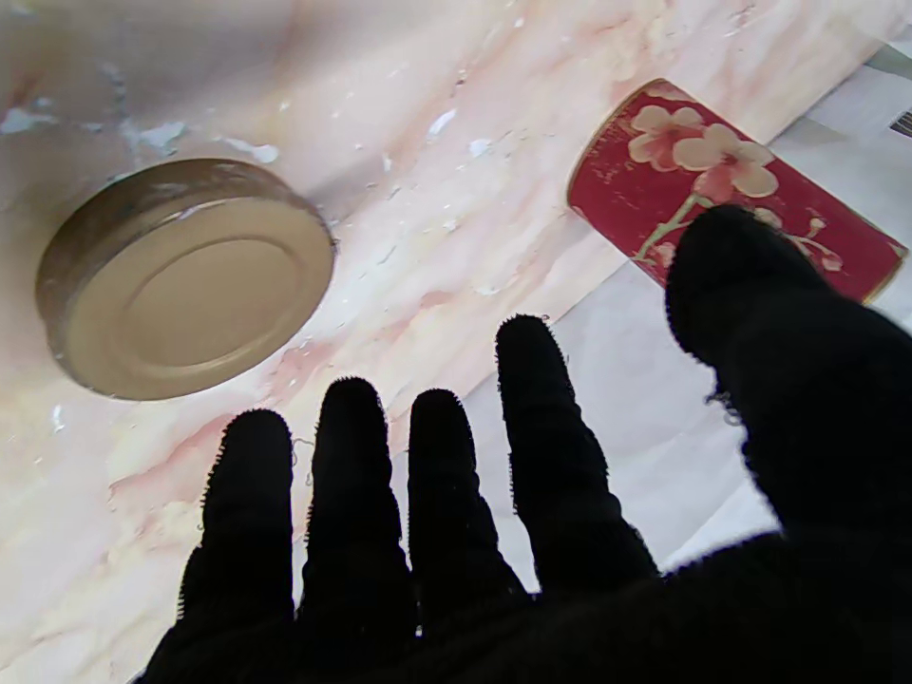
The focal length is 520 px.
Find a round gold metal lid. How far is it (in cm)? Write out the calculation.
Location: (189, 262)
Endpoints: (48, 332), (321, 219)
Span in the image = √((321 − 48)² + (332 − 219)²) = 295 px
Physical span ≈ 8.4 cm
Depth = focal length × physical span / span in the image = 520 × 8.4 / 295 = 14.8 cm
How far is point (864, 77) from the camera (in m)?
0.747
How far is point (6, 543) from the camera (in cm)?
21.3
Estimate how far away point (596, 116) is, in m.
0.300
